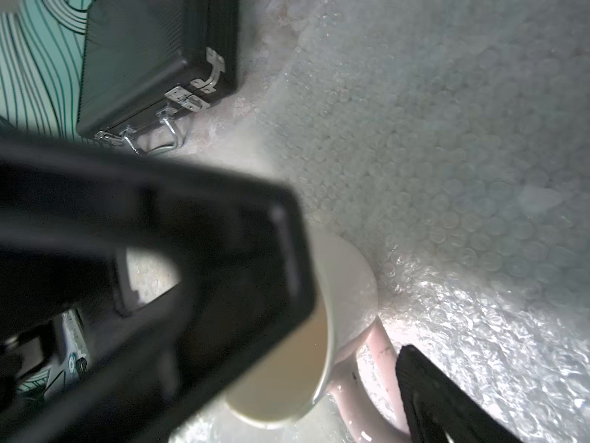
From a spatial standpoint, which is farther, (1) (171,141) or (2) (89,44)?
(2) (89,44)

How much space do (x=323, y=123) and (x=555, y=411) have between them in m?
0.22

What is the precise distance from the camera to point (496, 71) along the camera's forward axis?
15.6 cm

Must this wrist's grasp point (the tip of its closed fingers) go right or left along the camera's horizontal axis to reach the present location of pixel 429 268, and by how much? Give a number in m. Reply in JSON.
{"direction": "right", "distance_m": 0.090}

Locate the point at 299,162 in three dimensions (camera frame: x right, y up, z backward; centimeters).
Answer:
(0.4, 4.9, -22.3)

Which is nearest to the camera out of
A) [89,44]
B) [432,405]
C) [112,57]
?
[432,405]

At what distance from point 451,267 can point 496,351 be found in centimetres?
4.7

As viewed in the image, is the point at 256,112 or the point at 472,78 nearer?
the point at 472,78

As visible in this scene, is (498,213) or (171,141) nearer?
(498,213)

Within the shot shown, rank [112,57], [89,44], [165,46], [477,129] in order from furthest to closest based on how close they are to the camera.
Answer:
1. [89,44]
2. [112,57]
3. [165,46]
4. [477,129]

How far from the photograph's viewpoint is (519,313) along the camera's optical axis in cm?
14.2

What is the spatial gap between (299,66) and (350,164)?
110 mm

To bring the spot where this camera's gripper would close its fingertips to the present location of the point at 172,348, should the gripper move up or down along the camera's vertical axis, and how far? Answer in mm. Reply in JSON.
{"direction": "up", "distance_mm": 35}

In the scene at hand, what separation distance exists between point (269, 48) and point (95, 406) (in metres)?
0.30

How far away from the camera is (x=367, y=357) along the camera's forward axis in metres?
0.18

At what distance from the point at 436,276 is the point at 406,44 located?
0.509 ft

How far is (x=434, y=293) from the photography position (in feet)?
0.53

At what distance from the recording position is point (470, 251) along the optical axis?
155 millimetres

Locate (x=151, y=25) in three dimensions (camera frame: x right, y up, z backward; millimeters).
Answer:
(-161, 203, -267)

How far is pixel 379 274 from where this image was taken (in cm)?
18.0

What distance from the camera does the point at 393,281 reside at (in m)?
0.17

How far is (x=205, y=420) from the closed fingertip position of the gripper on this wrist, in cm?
23.2

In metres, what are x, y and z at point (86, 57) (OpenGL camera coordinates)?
(-0.331, 0.241, -0.375)

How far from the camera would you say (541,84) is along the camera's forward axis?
5.68 inches

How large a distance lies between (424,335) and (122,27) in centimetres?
45.2

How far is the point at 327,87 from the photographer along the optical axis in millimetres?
216

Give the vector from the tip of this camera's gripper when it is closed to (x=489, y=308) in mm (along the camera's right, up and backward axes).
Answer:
(115, 3, -53)
